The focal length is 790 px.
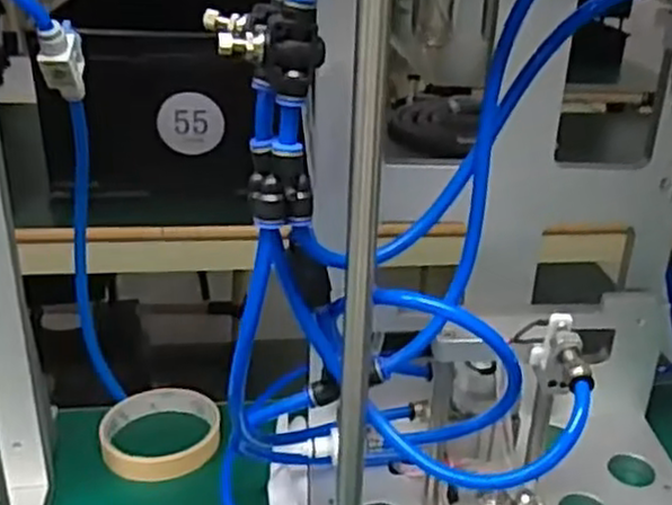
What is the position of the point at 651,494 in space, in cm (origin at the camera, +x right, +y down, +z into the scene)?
(22.5, 17.3, 54.8)

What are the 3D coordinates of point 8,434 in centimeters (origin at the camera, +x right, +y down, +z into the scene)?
(-20.2, 11.3, 51.9)

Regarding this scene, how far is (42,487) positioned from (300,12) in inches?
14.02

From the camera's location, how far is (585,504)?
1.761 feet

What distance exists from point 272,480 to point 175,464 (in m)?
0.07

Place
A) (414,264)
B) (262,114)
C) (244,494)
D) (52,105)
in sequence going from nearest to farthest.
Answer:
1. (262,114)
2. (244,494)
3. (414,264)
4. (52,105)

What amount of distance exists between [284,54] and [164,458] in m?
0.33

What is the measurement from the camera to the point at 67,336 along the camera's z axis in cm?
142.5

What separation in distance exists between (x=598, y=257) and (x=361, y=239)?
248 millimetres

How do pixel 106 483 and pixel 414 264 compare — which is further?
pixel 414 264

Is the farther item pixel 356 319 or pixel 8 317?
pixel 8 317

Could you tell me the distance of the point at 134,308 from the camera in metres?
1.49

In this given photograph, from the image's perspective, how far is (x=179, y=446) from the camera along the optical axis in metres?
0.61

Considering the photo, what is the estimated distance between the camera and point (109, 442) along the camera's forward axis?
592 millimetres

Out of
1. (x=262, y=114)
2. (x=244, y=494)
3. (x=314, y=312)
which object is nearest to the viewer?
(x=262, y=114)

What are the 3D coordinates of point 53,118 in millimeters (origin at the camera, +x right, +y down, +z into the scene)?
(-372, -179, 1095)

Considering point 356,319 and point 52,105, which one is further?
point 52,105

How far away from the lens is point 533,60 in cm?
41.6

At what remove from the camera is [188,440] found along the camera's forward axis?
2.012ft

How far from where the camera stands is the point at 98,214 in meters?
1.15

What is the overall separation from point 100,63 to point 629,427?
81.7 centimetres

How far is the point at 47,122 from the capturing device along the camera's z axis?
109.1 cm

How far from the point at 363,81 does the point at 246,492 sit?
0.32 meters
